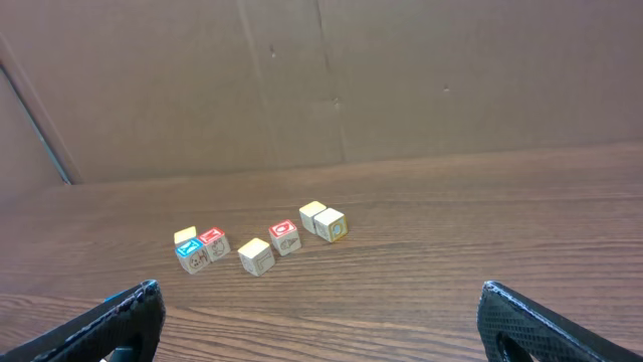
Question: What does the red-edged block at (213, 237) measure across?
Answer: That'd be about 0.031 metres.

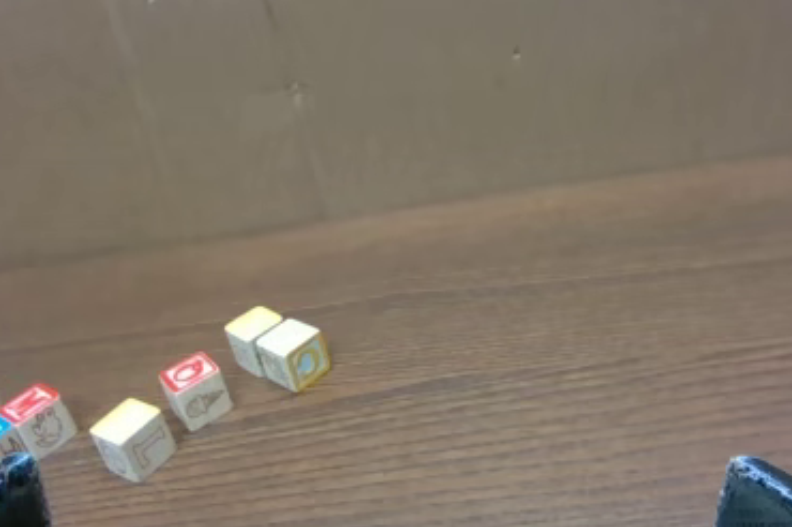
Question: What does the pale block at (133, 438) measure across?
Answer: That'd be about 0.041 metres.

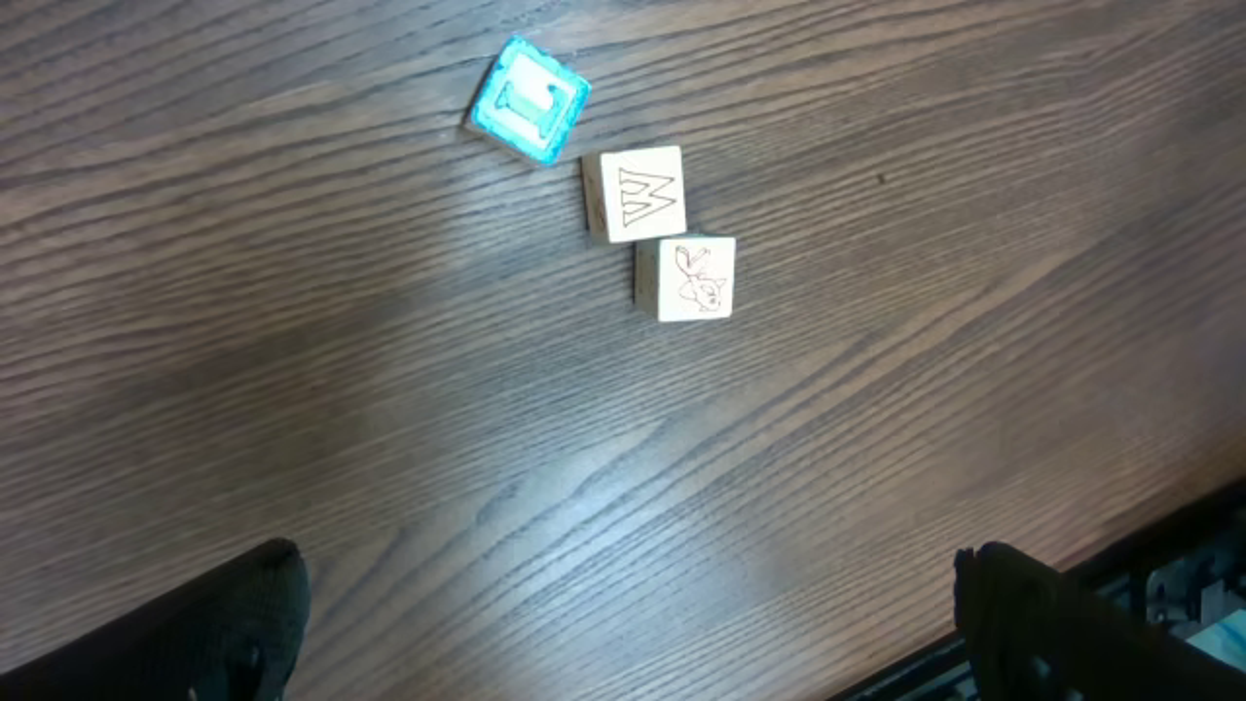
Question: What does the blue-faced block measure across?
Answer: That'd be about 0.029 metres.

